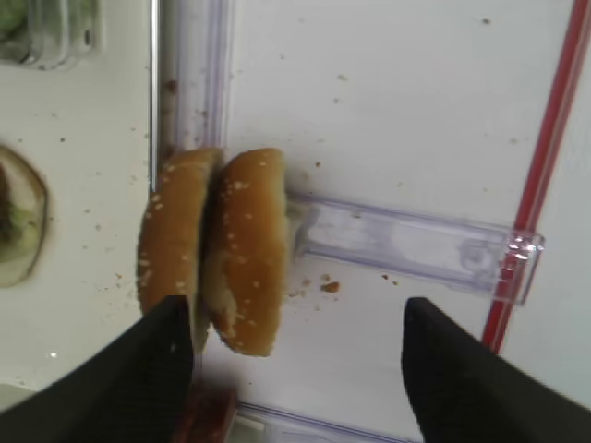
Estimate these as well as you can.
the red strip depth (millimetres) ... 205
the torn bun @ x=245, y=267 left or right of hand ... left
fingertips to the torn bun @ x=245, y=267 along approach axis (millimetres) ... 45
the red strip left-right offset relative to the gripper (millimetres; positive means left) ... -122
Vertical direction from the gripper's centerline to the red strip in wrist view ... up
